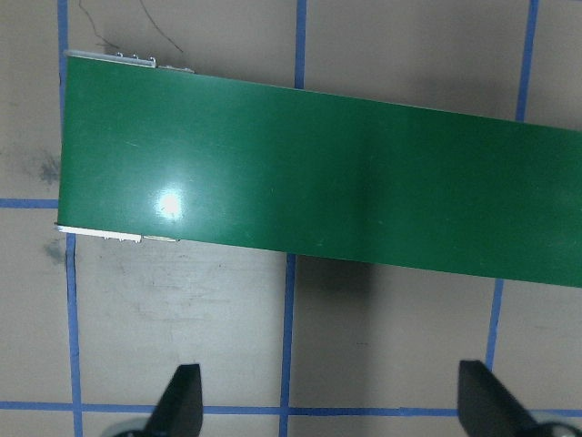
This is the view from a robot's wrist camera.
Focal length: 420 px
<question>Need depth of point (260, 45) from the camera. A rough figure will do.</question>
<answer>The depth is 0.44 m.</answer>
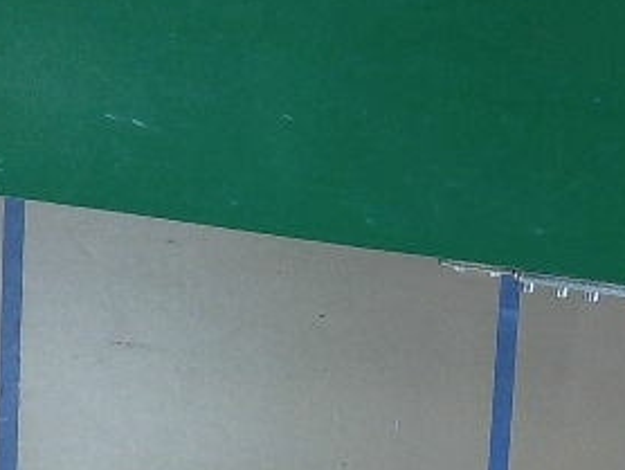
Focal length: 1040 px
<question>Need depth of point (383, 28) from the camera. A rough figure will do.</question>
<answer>The depth is 0.44 m.</answer>
